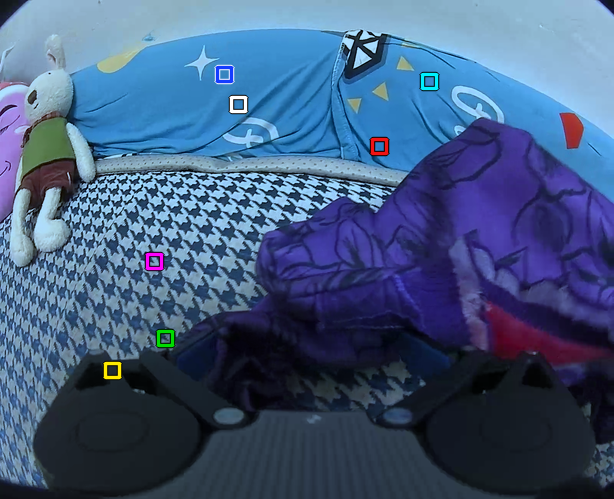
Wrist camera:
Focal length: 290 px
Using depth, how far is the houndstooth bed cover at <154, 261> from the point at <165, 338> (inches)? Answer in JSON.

{"estimate_in": 3.3}

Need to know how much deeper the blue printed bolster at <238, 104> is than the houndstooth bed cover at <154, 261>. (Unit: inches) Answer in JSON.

{"estimate_in": 2.8}

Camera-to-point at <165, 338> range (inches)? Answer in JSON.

{"estimate_in": 7.8}

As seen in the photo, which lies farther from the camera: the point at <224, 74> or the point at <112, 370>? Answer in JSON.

{"estimate": "point at <224, 74>"}

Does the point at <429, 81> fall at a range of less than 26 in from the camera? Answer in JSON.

{"estimate": true}

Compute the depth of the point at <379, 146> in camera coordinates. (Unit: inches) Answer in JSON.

{"estimate_in": 12.8}

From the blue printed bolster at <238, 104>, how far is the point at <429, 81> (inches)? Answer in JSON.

{"estimate_in": 9.4}

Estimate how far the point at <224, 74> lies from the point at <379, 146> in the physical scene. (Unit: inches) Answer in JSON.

{"estimate_in": 8.7}

